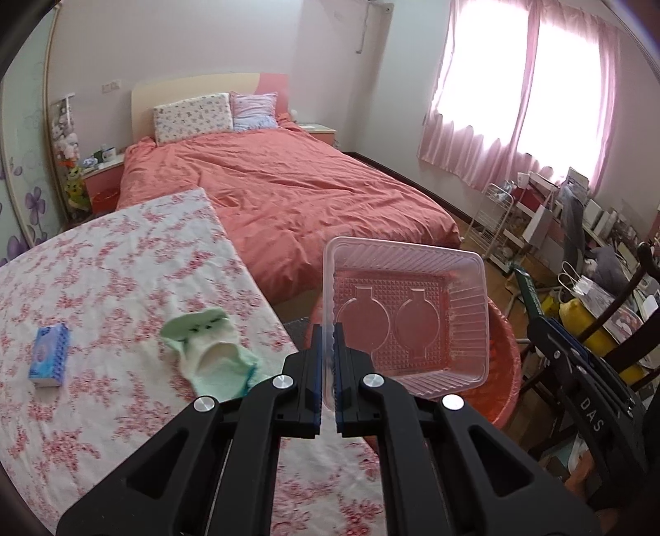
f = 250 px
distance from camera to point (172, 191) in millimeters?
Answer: 941 mm
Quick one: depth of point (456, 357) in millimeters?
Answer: 137 mm
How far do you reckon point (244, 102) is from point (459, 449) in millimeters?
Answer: 2474 mm
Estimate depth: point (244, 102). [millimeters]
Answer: 1823 mm
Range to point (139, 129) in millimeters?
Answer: 1440 mm
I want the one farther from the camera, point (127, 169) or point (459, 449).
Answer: point (127, 169)
